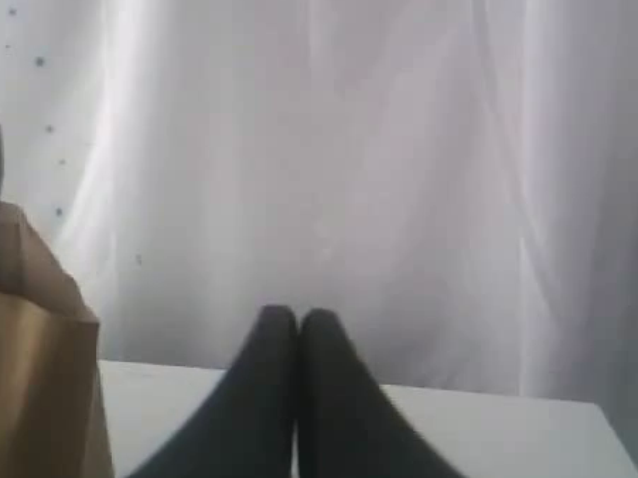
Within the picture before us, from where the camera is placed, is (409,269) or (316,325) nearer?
(316,325)

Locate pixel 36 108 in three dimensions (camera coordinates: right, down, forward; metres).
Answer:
(-0.324, -0.150, 0.783)

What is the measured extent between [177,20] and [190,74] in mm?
59

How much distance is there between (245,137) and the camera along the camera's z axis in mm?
782

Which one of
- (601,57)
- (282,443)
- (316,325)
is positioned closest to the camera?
(282,443)

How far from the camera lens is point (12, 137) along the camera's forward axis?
0.799 meters

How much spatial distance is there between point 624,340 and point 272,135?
18.10 inches

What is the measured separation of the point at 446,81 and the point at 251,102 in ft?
0.707

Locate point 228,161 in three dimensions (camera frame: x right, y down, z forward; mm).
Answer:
(-104, -88, 793)

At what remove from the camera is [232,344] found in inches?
34.06

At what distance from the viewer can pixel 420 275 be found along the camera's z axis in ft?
2.699

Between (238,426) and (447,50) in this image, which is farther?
(447,50)

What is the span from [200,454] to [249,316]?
0.786 meters

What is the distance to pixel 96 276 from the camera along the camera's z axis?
0.849m

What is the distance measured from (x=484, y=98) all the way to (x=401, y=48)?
0.343 ft

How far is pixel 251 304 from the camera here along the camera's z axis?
84.9cm

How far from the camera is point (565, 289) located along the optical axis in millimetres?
800

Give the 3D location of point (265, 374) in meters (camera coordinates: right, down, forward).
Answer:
(-0.007, 0.017, 0.092)

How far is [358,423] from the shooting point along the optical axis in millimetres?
83

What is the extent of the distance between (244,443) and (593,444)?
678 millimetres

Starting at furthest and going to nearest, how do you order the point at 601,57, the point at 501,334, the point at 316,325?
the point at 501,334 → the point at 601,57 → the point at 316,325

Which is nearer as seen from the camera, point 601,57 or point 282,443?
point 282,443

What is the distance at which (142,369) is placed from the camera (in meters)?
0.804
